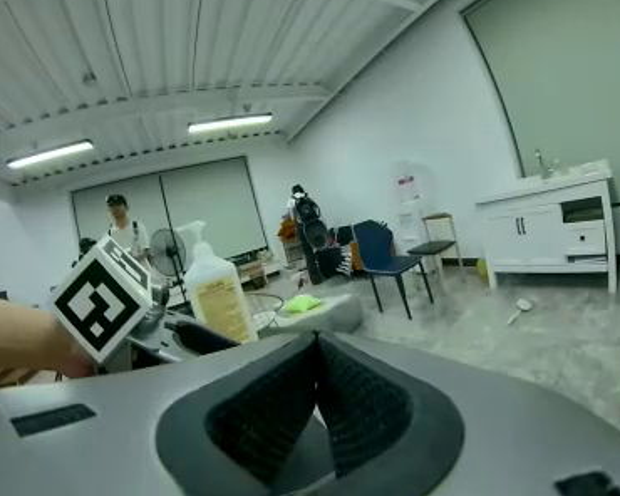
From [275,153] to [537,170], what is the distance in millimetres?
4298

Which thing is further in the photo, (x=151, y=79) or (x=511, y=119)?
(x=151, y=79)

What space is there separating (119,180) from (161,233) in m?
1.24

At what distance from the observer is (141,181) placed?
3950 mm

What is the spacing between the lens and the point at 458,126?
2.16 metres

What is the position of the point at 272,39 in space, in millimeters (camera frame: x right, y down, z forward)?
(-420, -2162, 2103)

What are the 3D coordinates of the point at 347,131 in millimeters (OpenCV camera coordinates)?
(575, -1773, 3568)

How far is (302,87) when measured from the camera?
10.598 feet

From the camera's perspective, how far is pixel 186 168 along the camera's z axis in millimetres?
4220

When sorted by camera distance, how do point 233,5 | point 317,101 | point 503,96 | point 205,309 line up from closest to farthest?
point 205,309 → point 233,5 → point 503,96 → point 317,101

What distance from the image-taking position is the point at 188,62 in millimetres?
2089

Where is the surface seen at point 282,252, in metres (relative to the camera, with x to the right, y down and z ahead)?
(-0.532, 0.085, 4.862)

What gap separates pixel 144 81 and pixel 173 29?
2.721 feet

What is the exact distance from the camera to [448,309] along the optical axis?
190.5cm

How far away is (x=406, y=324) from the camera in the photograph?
1.93 m

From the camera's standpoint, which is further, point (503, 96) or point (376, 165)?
point (376, 165)

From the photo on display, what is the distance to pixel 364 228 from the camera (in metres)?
2.28

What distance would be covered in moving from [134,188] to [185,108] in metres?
2.14

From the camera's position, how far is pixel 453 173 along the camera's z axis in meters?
2.39

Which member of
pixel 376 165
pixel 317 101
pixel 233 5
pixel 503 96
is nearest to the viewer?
pixel 233 5

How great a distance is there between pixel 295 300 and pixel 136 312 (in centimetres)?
218.2

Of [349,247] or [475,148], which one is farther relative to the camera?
[349,247]

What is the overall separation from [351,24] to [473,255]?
9.512 feet
